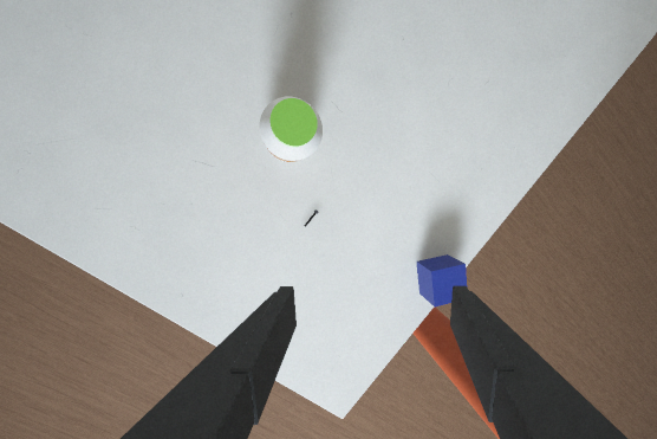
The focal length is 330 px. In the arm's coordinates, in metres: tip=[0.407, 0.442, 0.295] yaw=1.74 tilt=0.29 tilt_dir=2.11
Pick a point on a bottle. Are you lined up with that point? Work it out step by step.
Bottle: at (291, 129)
Going straight down, the gripper lands at: (311, 215)
Error right in the image ≈ -0.022 m
Error up in the image ≈ 0.075 m
Image right, in the arm's axes = (cos(yaw), sin(yaw)) = (cos(1.74), sin(1.74)) = (-0.168, 0.986)
Image up, in the arm's axes = (-sin(yaw), cos(yaw)) = (-0.986, -0.168)
Move = error right × image right + error up × image up = -0.022 × (-0.168, 0.986) + 0.075 × (-0.986, -0.168) = (-0.070, -0.034) m
New position = tip + move = (0.407, 0.442) + (-0.070, -0.034) = (0.337, 0.408) m
Length of the move = √((-0.070)² + (-0.034)²) = 0.078 m
Lined up (within 0.02 m)? 0.078 ≥ 0.02, so no
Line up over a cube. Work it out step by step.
Cube: at (440, 278)
Going straight down, the gripper lands at: (311, 215)
Error right in the image ≈ 0.134 m
Error up in the image ≈ -0.070 m
Image right, in the arm's axes = (cos(yaw), sin(yaw)) = (cos(1.74), sin(1.74)) = (-0.168, 0.986)
Image up, in the arm's axes = (-sin(yaw), cos(yaw)) = (-0.986, -0.168)
Move = error right × image right + error up × image up = 0.134 × (-0.168, 0.986) + (-0.070) × (-0.986, -0.168) = (0.047, 0.144) m
New position = tip + move = (0.407, 0.442) + (0.047, 0.144) = (0.454, 0.586) m
Length of the move = √(0.047² + 0.144²) = 0.151 m
Already lined up (within 0.02 m)? 0.151 ≥ 0.02, so no
